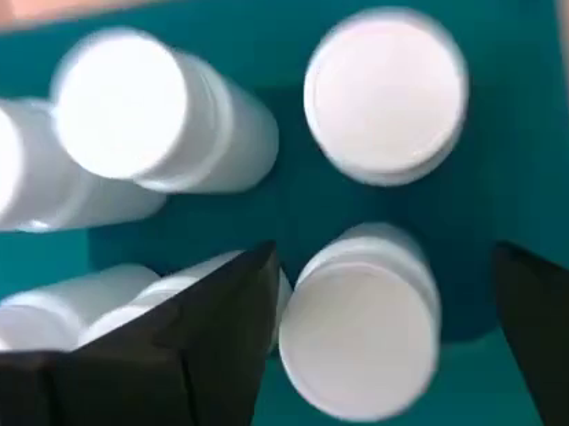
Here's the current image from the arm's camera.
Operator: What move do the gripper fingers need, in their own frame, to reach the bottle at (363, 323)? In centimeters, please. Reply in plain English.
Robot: 0.6 cm to the left, 1.1 cm down and 1.0 cm back.
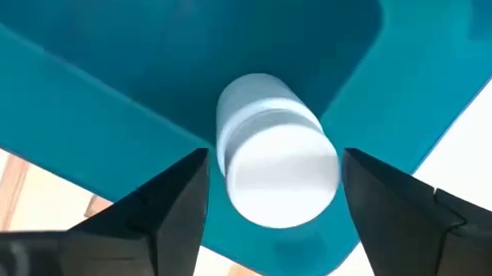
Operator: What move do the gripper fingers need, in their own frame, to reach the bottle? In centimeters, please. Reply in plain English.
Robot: 0.4 cm to the left, 0.9 cm up and 0.9 cm back.
